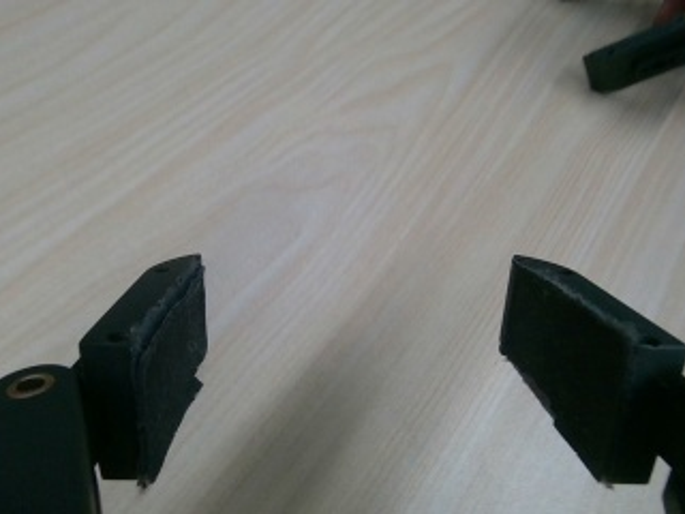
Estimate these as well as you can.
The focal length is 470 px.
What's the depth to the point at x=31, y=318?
146 millimeters.
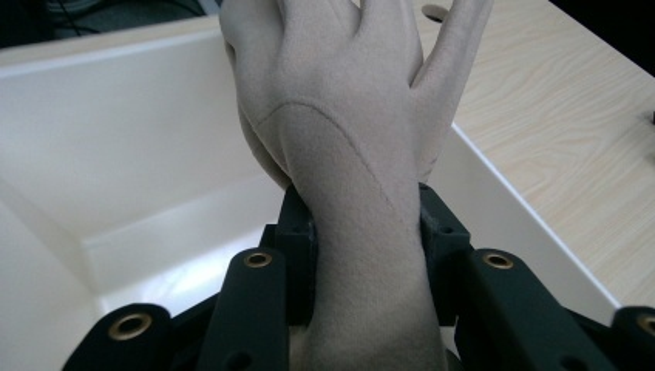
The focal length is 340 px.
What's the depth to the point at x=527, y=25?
527 millimeters.
